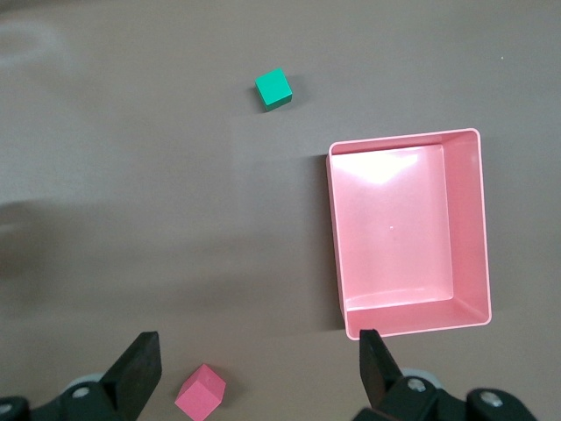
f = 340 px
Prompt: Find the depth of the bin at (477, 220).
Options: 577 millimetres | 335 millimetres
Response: 577 millimetres

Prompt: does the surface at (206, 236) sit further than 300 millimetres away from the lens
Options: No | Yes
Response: Yes

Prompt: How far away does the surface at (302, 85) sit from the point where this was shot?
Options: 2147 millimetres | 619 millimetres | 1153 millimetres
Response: 619 millimetres

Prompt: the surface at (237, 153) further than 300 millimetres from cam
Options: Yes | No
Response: Yes

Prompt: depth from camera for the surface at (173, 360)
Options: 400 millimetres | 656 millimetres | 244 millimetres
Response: 656 millimetres

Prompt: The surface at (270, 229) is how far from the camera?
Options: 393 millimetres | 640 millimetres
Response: 640 millimetres

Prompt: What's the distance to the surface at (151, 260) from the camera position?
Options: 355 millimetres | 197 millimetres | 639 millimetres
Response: 639 millimetres

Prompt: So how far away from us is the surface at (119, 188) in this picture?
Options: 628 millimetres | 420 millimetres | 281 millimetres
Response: 628 millimetres

